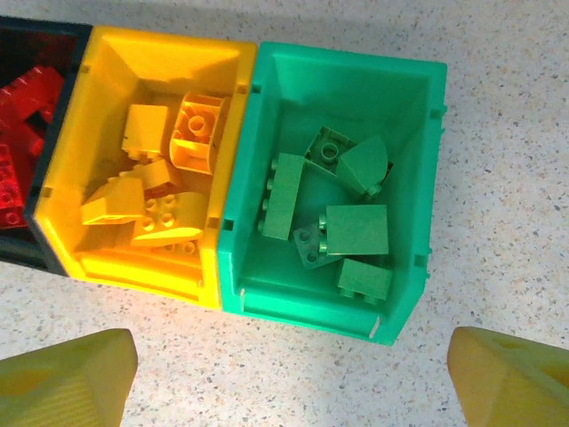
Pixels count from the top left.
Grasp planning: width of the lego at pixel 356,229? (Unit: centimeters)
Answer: 3.8 centimeters
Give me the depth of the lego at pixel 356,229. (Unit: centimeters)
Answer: 22.1 centimeters
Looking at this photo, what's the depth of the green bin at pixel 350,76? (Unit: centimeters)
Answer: 22.8 centimeters
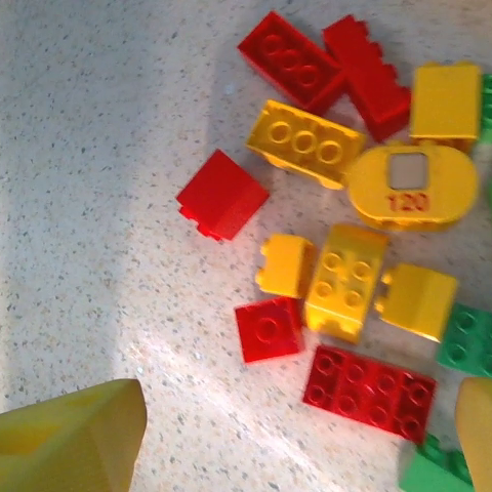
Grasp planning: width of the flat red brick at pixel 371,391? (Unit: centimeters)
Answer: 3.1 centimeters
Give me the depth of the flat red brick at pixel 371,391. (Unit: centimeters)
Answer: 20.2 centimeters
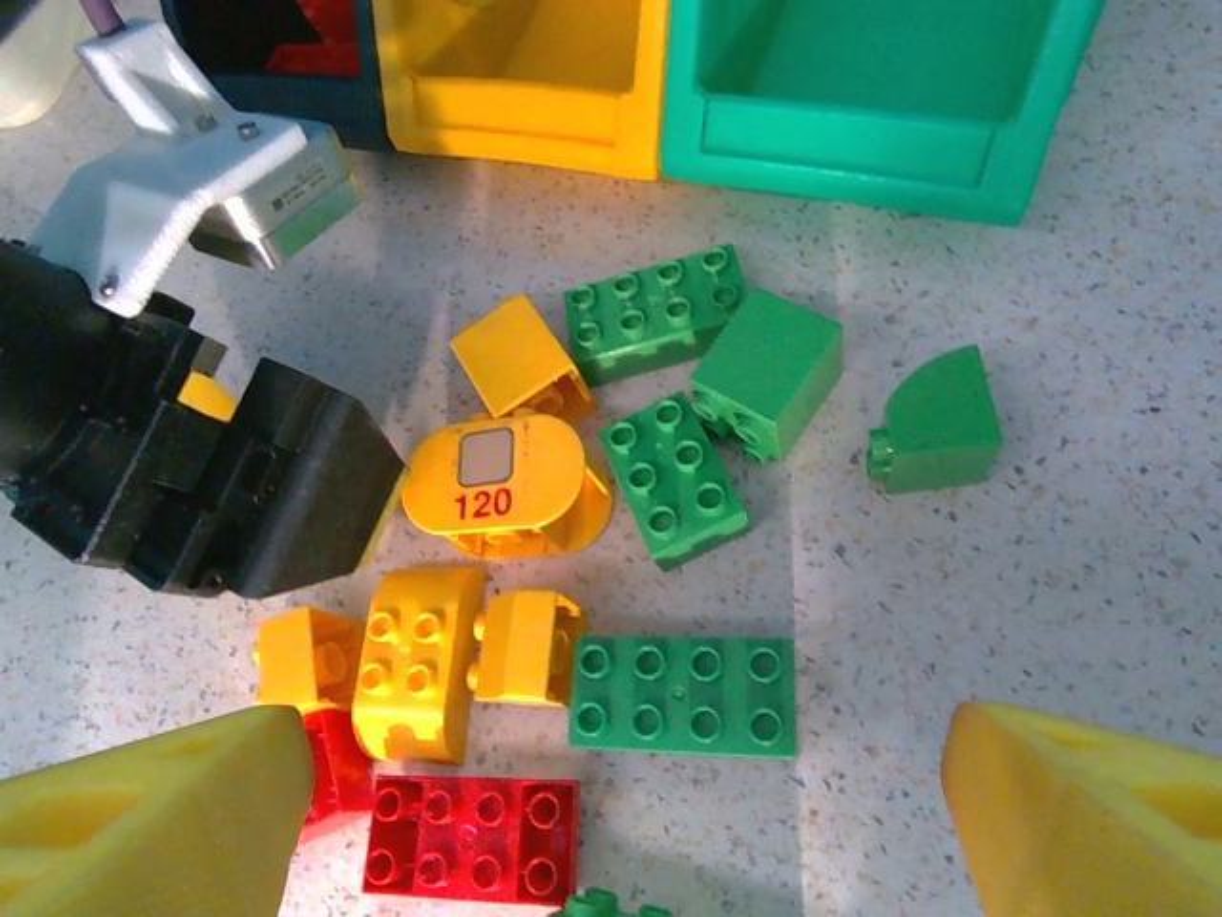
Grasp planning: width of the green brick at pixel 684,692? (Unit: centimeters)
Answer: 3.1 centimeters
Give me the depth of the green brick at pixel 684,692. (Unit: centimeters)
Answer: 20.9 centimeters
